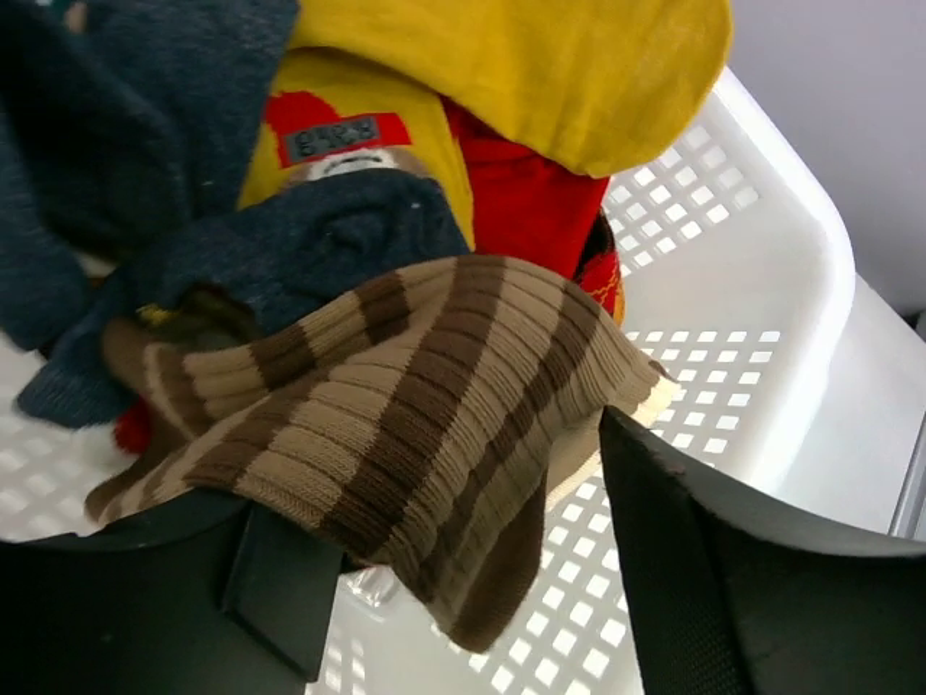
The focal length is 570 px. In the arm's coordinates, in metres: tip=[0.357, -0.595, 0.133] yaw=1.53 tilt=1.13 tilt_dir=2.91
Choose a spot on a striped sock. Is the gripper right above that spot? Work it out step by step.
Striped sock: pixel (420, 406)
Where the gripper would land: (474, 421)
Error right in the image ≈ -0.025 m
Error up in the image ≈ -0.001 m
Image right, in the arm's axes = (cos(yaw), sin(yaw)) = (cos(1.53), sin(1.53)) = (0.041, 0.999)
Image up, in the arm's axes = (-sin(yaw), cos(yaw)) = (-0.999, 0.041)
Move = error right × image right + error up × image up = -0.025 × (0.041, 0.999) + (-0.001) × (-0.999, 0.041) = (0.000, -0.025) m
Goal = tip + move = (0.357, -0.595) + (0.000, -0.025) = (0.357, -0.620) m
Length of the move = √(0.000² + (-0.025)²) = 0.025 m
Lined up (within 0.02 m)? 0.025 ≥ 0.02, so no
